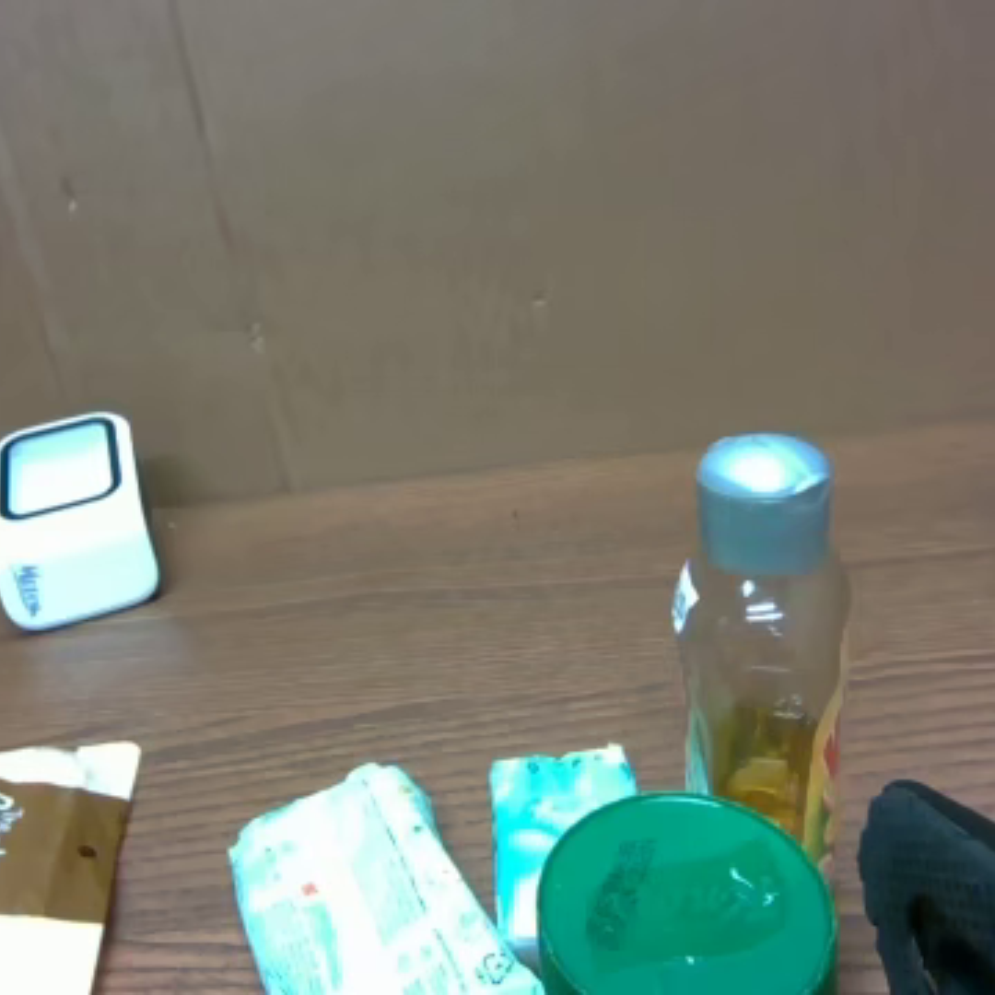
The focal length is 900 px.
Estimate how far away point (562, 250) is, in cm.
56.9
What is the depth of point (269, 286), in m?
0.60
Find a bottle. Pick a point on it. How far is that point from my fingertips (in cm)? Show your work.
Where the fingertips would meet: pixel (432, 823), depth ≈ 9.5 cm
Bottle: pixel (764, 579), depth ≈ 21.3 cm
Forward = object depth - fingertip depth = 21.3 - 9.5 = 11.8 cm
Right of the fingertips ≈ 7.9 cm
Down from the fingertips ≈ -1.4 cm
Straight-line distance = √(forward² + right² + down²) = √(11.8² + 7.9² + (-1.4)²) = 14.3 cm
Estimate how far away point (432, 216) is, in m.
0.57
